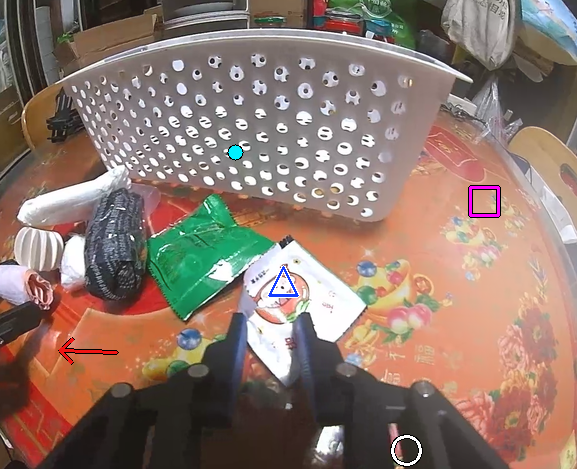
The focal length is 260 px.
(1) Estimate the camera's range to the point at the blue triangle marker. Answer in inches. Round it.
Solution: 6 inches
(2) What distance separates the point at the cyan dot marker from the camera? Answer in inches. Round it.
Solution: 6 inches
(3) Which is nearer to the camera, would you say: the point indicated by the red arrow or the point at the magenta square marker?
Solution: the point indicated by the red arrow
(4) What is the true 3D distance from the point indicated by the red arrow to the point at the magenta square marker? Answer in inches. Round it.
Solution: 16 inches
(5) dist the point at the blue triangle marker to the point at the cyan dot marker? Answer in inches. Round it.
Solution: 3 inches
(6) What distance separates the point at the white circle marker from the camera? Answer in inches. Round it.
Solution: 2 inches
